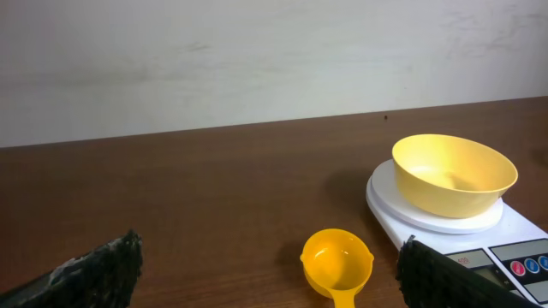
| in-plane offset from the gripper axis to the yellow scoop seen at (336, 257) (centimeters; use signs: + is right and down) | (6.3, 14.4) |
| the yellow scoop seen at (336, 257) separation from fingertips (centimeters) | 20.8 |
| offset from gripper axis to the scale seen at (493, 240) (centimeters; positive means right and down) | (22.6, 13.1) |
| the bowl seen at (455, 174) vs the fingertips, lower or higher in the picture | higher |
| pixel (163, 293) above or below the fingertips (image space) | below |
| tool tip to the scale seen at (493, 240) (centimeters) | 29.8 |
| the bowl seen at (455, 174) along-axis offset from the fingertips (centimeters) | 23.2 |
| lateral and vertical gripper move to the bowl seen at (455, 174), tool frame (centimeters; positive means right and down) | (23.0, 10.5) |
